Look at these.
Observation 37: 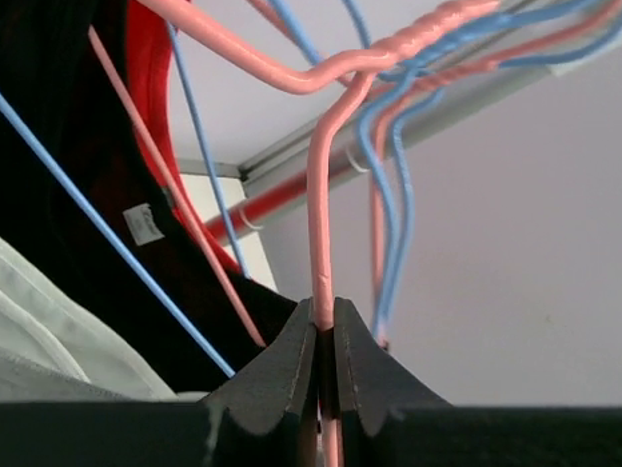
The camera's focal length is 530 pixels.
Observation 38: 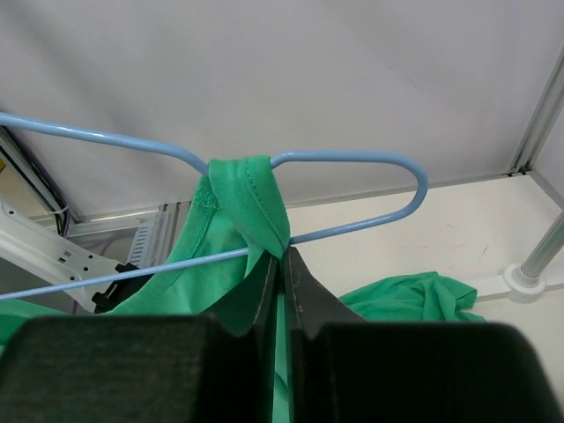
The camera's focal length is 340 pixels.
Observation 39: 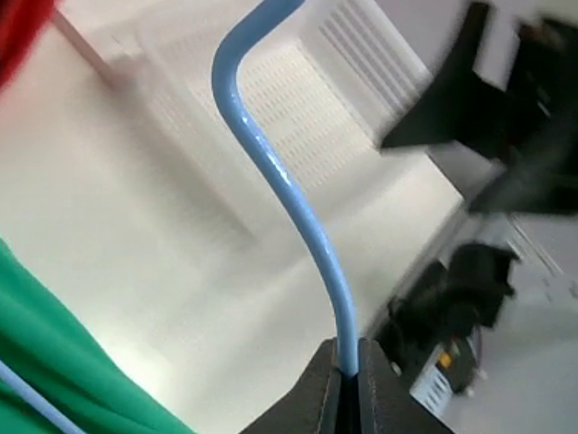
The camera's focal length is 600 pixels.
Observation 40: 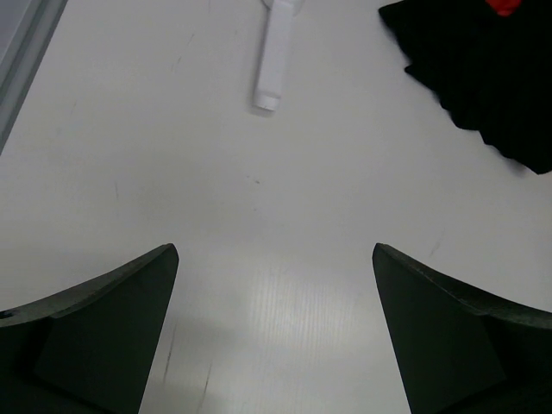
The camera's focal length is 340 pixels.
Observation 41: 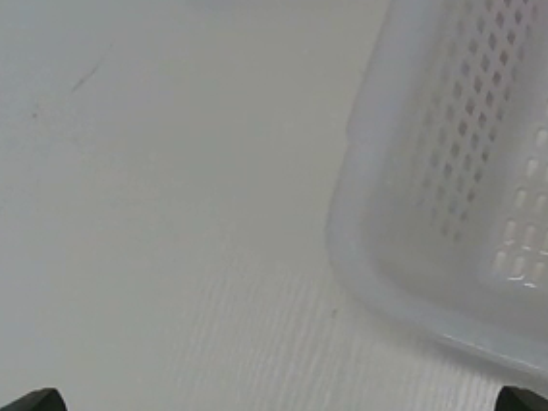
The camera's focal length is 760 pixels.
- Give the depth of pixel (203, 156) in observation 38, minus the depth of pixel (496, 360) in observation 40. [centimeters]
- 61.8 centimetres
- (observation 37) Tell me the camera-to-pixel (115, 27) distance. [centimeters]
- 25.4 centimetres
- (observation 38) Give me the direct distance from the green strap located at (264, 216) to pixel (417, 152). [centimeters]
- 66.7 centimetres
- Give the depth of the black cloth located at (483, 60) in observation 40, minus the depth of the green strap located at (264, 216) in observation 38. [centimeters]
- 30.9 centimetres
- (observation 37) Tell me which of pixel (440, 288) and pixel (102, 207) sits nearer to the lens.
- pixel (102, 207)
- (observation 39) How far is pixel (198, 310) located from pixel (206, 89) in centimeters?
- 26.5 centimetres
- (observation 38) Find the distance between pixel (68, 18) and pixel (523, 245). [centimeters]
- 81.3 centimetres
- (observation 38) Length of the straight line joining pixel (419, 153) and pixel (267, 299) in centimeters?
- 71.1 centimetres
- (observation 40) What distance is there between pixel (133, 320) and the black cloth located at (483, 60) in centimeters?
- 51.8 centimetres
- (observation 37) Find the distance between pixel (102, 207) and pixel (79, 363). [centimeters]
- 8.3 centimetres
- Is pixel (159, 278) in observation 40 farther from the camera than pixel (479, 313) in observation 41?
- no
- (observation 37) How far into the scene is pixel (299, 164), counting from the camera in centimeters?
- 82.1 centimetres
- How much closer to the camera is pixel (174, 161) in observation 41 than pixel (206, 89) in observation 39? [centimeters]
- 26.3 centimetres
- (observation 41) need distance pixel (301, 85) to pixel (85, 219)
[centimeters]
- 15.1 centimetres
